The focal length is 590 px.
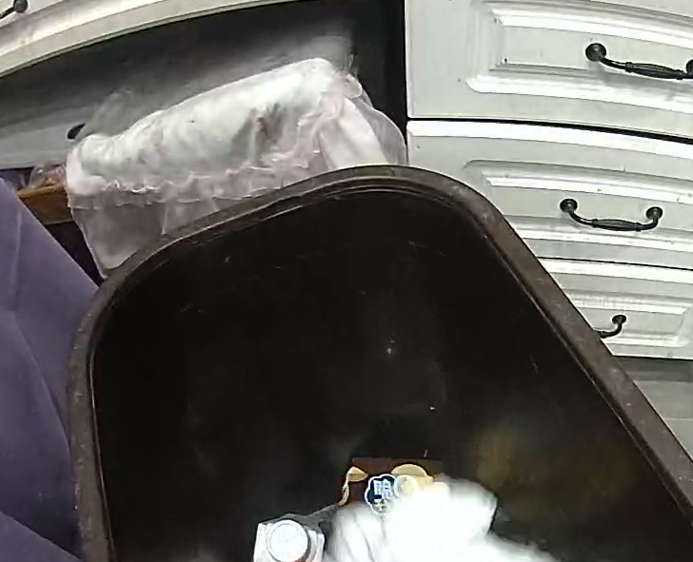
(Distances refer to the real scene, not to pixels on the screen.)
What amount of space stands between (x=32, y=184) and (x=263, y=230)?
551 mm

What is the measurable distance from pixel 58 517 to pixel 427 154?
0.468m

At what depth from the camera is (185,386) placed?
1.054 feet

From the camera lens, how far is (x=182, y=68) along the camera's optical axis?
2.130ft

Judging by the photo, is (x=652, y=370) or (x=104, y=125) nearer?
(x=104, y=125)

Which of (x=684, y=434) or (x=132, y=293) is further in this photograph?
(x=684, y=434)

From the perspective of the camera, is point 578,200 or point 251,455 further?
point 578,200

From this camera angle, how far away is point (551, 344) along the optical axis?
22.2 centimetres

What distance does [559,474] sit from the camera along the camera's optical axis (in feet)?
0.789

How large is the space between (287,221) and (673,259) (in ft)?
1.639

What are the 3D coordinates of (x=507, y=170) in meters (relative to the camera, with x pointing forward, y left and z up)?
(0.568, -0.155, 0.115)

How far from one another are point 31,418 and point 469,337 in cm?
22.1

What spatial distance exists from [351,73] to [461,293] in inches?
13.23

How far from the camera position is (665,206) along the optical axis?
55.5 cm

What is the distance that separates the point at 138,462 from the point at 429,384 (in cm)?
19.6

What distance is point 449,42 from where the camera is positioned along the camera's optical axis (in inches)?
19.39

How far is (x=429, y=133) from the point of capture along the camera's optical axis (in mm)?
556

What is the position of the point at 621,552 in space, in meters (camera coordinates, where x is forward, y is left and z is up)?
(0.195, -0.108, -0.106)

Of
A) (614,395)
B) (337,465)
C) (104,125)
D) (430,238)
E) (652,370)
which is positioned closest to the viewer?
(614,395)

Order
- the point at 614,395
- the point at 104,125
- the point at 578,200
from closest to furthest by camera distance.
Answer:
the point at 614,395
the point at 578,200
the point at 104,125

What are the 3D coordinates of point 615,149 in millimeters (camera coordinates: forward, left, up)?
(524, -251, 140)

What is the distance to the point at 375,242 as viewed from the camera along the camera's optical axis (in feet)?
1.043

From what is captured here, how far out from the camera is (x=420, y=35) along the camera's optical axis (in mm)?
492
